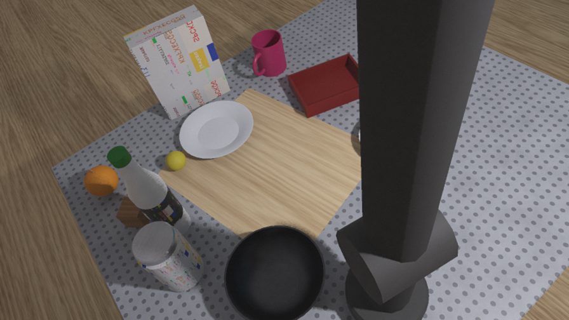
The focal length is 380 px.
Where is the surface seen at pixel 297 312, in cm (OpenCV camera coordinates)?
(2.0, 23.7, 59.2)

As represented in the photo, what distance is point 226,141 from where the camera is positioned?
849mm

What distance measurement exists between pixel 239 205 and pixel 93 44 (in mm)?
2049

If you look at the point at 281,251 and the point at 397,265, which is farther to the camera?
the point at 281,251

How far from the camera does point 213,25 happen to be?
2.22 metres

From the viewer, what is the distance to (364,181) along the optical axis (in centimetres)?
33.2

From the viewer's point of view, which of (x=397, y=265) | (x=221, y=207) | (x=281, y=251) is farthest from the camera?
(x=221, y=207)

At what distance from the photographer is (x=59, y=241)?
1.50 meters

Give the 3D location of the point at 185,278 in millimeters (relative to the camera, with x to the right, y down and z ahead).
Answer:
(-163, 196, 628)

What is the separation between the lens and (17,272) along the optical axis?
144.3 cm

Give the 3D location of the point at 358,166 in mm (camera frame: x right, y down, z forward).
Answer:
(148, 13, 760)

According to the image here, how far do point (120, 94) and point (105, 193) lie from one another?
134.5 cm

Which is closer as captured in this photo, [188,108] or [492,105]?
[492,105]

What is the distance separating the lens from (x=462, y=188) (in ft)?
2.29

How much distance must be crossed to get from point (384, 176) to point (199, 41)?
645 mm

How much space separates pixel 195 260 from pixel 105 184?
0.926ft

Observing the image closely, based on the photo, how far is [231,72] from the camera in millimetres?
994

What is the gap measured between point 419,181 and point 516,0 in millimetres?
2135

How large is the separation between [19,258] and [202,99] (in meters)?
1.13

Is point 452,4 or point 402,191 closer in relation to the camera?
point 452,4

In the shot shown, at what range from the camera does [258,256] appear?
26.16 inches

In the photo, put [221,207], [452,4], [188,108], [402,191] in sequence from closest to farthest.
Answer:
[452,4] < [402,191] < [221,207] < [188,108]

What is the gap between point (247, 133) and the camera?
835 millimetres
